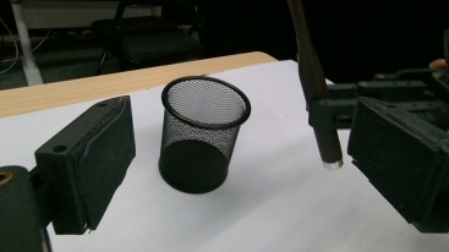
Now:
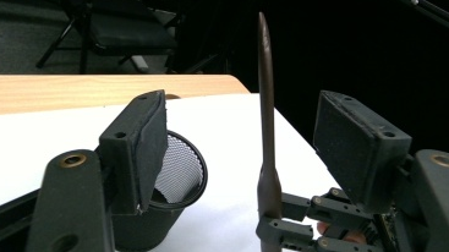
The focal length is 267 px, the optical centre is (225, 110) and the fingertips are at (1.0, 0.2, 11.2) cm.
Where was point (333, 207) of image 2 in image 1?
[381, 85]
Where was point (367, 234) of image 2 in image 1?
[423, 98]
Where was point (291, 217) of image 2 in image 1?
[340, 98]
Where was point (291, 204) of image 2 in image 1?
[338, 91]
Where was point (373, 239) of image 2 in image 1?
[431, 99]
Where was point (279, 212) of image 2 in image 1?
[327, 96]
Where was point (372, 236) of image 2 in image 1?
[430, 99]
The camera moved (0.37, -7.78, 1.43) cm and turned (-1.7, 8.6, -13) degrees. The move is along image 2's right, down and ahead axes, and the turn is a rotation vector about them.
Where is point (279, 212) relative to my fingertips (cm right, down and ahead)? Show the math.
Match in image 1: (327, 96)
Lens distortion: small
With the camera's turn undone = (327, 96) rotated by (1.7, -8.6, 13) degrees = (285, 107)
Disparity in y = 107 - 212 = -105 px
Pixels from centre = 107 - 110 = -3 px
Depth = (focal length * move down - pixels from centre * move ahead) / disparity = (267 * (-7.78) - (-3) * 1.43) / (-105) = (-2077.26 - (-4.29)) / (-105) = -2072.97 / (-105) = 19.7 cm
Right of the camera = (x - centre x) * depth / focal length = (279 - 225) * 19.7 / 267 = 4.0 cm
Down from the camera = (y - centre y) * depth / focal length = (212 - 110) * 19.7 / 267 = 7.5 cm
From the fingertips = (right, down, depth) - fingertips = (4.0, 7.5, 19.7) - (1.0, 0.2, 11.2) = (3.0, 7.3, 8.5) cm
Between the fingers? no
